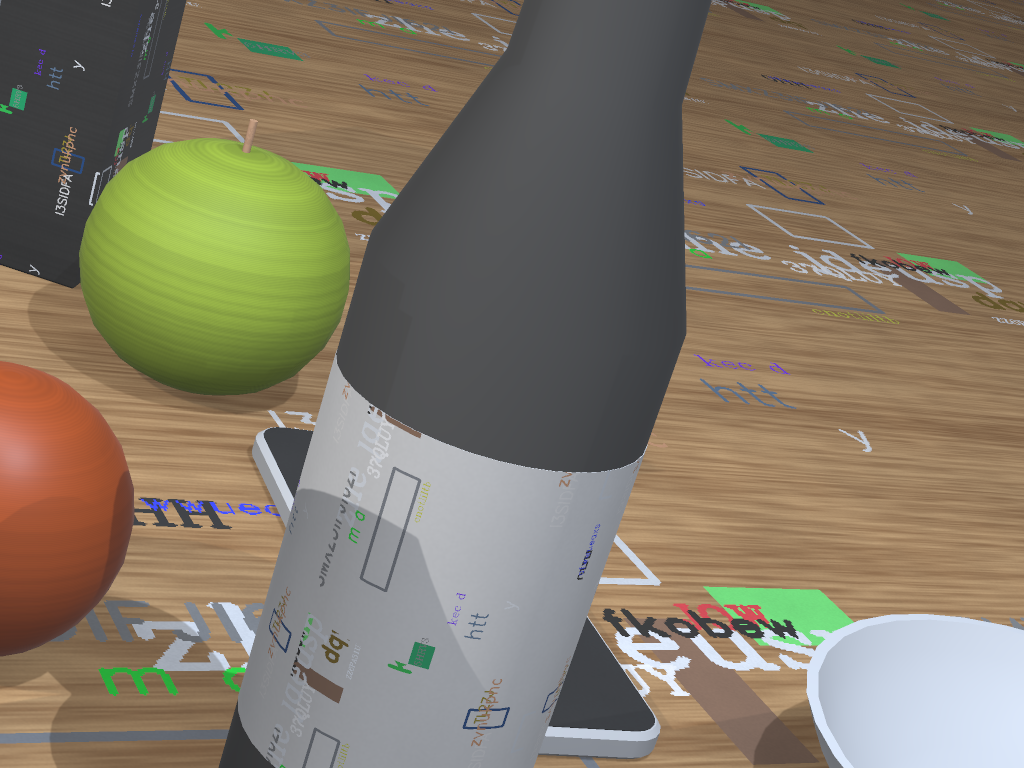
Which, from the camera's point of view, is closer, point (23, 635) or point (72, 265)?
point (23, 635)

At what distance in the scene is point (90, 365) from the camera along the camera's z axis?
0.597 meters

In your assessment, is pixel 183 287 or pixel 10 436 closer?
pixel 10 436

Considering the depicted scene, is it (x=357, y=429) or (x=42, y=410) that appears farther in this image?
(x=42, y=410)

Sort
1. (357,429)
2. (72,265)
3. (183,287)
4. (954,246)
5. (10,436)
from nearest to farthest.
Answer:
1. (357,429)
2. (10,436)
3. (183,287)
4. (72,265)
5. (954,246)

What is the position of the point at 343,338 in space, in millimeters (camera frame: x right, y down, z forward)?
(-30, -8, 342)

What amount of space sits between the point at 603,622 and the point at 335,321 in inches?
5.17

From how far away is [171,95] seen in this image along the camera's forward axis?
3.008 feet

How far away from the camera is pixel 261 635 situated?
361 millimetres

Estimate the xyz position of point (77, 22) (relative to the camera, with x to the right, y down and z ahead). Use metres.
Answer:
(-0.142, -0.118, 0.620)

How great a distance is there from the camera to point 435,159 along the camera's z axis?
0.330m

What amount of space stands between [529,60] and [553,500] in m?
0.076

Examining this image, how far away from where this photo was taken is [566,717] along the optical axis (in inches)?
18.40

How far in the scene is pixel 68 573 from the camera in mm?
405

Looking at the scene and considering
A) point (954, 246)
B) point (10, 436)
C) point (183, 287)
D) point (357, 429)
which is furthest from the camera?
point (954, 246)

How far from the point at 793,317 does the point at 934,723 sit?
0.388 meters

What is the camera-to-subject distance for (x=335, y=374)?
0.342 metres

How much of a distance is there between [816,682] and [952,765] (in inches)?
2.60

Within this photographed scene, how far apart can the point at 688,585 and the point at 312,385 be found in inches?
5.78

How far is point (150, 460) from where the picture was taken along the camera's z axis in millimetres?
549

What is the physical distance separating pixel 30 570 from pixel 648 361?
0.493ft

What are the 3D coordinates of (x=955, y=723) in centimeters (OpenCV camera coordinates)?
(12.1, 9.3, 51.8)

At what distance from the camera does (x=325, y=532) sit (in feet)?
1.118
